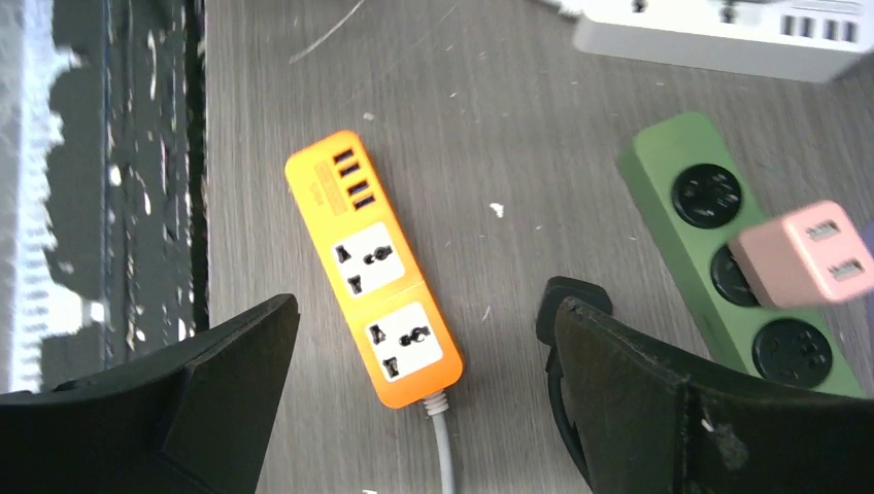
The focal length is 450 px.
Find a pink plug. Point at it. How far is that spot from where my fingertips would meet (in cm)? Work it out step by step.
Where the fingertips would meet: at (422, 306), depth ≈ 14.9 cm
Pink plug: at (814, 252), depth ≈ 18.3 cm
Forward = object depth - fingertip depth = 18.3 - 14.9 = 3.4 cm
Right of the fingertips ≈ 16.2 cm
Down from the fingertips ≈ -1.8 cm
Total distance = √(forward² + right² + down²) = √(3.4² + 16.2² + (-1.8)²) = 16.7 cm
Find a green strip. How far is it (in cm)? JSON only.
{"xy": [675, 235], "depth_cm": 23.9}
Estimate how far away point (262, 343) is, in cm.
12.1
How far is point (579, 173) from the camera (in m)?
0.276
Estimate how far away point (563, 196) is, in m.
0.274
